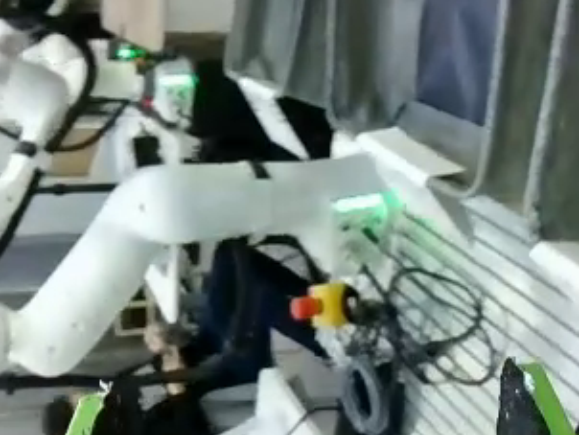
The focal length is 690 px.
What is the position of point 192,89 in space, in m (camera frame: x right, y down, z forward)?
(-0.279, -0.371, 1.986)

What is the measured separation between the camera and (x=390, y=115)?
747mm

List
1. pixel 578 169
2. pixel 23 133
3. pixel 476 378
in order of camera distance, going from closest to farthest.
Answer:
pixel 578 169, pixel 476 378, pixel 23 133

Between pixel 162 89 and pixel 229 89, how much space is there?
0.228 meters

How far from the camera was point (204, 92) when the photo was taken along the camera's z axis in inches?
78.57

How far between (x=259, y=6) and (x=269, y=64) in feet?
0.291

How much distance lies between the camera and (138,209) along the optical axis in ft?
3.080

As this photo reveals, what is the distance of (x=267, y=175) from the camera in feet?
3.319

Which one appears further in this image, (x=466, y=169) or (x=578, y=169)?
(x=466, y=169)

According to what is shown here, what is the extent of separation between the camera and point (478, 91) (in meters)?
0.630

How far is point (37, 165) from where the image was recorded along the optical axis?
102.7 centimetres

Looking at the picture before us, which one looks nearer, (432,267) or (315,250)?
(432,267)

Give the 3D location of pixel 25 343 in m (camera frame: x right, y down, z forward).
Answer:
(-0.370, 0.177, 0.925)

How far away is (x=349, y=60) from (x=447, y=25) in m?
0.118

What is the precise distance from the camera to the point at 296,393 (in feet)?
4.051

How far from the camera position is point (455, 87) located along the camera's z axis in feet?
2.151

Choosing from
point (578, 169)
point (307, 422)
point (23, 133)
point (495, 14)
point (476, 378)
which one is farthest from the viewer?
point (307, 422)

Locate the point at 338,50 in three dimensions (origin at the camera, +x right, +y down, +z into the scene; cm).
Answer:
(5.1, -17.5, 72.0)

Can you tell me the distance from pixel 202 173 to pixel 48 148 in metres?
0.265

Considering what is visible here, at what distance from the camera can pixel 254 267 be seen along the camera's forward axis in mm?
2253

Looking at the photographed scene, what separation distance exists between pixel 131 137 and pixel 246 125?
0.561 meters

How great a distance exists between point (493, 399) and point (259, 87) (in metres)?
0.495
